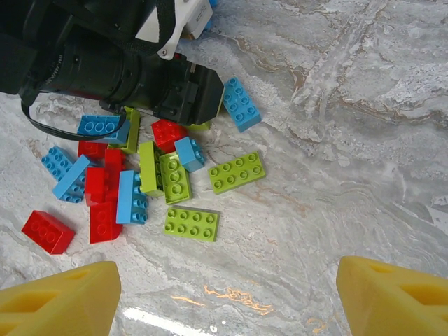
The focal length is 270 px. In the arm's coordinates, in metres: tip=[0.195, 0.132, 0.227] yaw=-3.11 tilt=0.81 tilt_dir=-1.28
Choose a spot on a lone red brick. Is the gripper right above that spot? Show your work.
Lone red brick: pixel (47, 231)
Spot straight below the gripper: (282, 265)
Offset right in the image ≈ -0.294 m
Offset up in the image ≈ 0.045 m
Image right, in the arm's axes = (cos(yaw), sin(yaw)) = (cos(-3.11), sin(-3.11)) = (-1.000, -0.032)
Image up, in the arm's axes = (-sin(yaw), cos(yaw)) = (0.032, -1.000)
Move = offset right × image right + offset up × image up = -0.294 × (-1.000, -0.032) + 0.045 × (0.032, -1.000) = (0.295, -0.036) m
New position = tip + move = (0.195, 0.132) + (0.295, -0.036) = (0.490, 0.096) m
Distance to move = √(0.295² + (-0.036)²) = 0.297 m
Lined up (within 0.02 m)? 0.297 ≥ 0.02, so no
